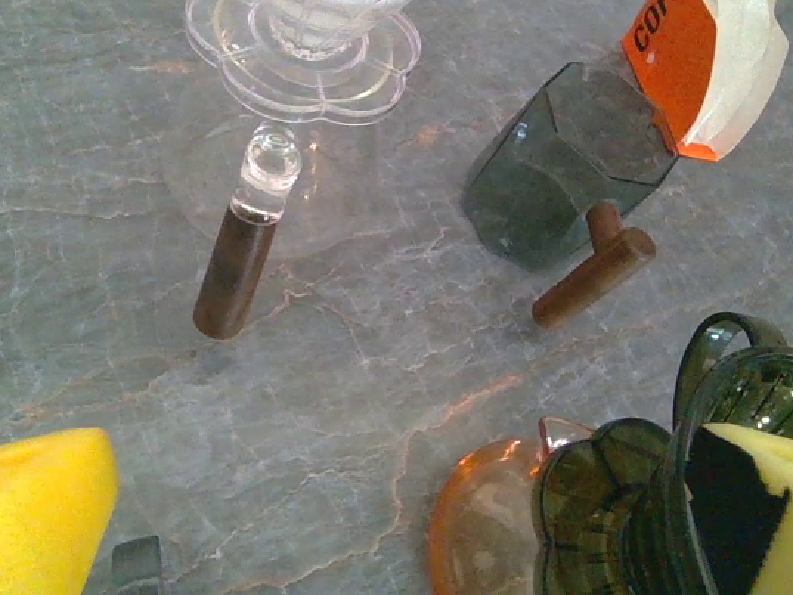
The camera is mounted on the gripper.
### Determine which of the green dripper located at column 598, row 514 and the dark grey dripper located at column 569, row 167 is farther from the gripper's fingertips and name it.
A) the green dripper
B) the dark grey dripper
B

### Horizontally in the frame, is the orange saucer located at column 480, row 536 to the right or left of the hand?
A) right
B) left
A

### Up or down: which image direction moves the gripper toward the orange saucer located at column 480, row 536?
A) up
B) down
B

